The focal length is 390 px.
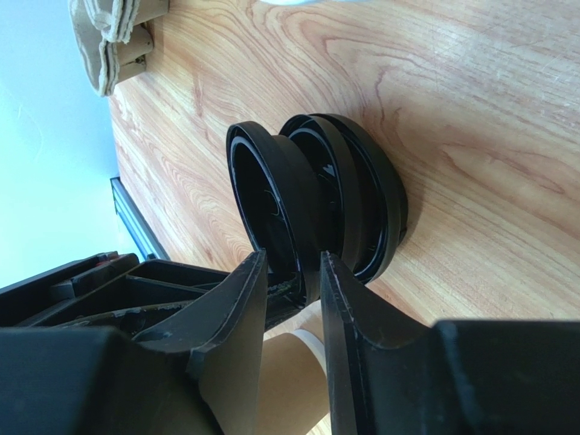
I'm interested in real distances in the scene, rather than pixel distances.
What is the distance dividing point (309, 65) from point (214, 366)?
18.8 centimetres

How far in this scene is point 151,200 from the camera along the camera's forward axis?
56.6 centimetres

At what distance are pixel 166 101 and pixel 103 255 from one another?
25.6cm

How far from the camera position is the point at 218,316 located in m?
0.09

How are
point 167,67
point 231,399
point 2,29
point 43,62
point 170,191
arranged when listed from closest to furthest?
point 231,399, point 167,67, point 170,191, point 2,29, point 43,62

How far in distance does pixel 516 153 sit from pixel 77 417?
5.88 inches

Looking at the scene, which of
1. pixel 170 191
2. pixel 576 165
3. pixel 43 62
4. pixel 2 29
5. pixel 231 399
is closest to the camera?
pixel 231 399

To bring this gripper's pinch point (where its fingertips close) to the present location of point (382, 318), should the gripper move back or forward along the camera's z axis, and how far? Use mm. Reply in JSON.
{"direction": "back", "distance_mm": 67}

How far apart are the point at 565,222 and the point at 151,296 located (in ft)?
0.55

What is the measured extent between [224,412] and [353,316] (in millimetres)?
32

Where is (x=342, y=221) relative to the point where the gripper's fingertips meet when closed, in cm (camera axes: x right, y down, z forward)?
(2.1, -1.5, 1.1)

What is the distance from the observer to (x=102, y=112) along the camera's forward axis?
667 mm

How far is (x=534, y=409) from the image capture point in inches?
1.17

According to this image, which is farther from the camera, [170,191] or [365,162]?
[170,191]

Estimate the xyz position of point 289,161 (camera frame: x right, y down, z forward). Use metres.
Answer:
(0.000, -0.023, 0.157)

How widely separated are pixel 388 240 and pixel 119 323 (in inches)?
4.46

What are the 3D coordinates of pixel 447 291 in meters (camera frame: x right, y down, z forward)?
(0.073, 0.034, 0.179)

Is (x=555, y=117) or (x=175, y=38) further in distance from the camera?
(x=175, y=38)

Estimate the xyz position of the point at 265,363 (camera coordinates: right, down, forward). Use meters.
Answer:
(-0.016, 0.098, 0.262)

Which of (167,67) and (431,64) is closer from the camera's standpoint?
(431,64)

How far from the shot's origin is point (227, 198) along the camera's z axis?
1.146 ft

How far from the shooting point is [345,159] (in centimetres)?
16.2

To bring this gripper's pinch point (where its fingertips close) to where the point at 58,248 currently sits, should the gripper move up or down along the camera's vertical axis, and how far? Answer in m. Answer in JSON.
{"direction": "down", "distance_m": 0.046}

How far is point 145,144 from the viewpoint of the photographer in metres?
0.51

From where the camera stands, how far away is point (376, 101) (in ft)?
0.59

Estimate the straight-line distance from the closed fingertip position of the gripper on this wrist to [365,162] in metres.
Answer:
0.06

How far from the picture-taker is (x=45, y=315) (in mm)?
142
